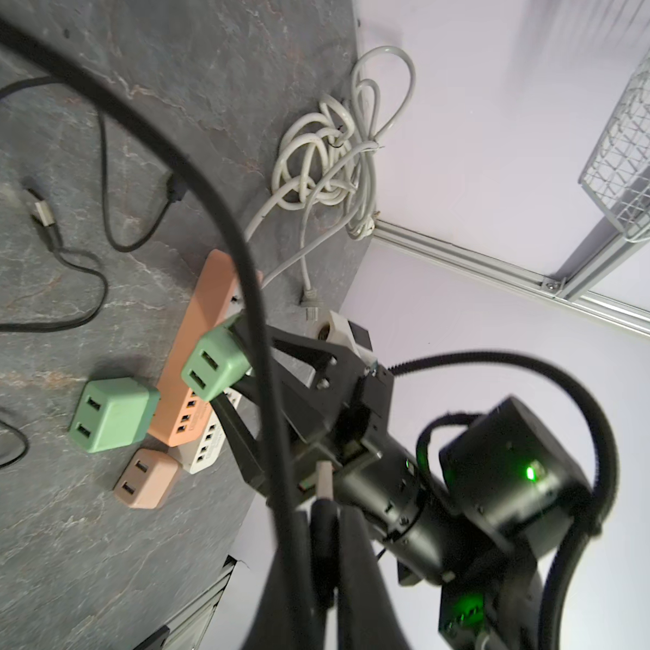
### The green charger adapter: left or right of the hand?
Left.

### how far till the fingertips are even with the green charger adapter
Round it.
11 centimeters.

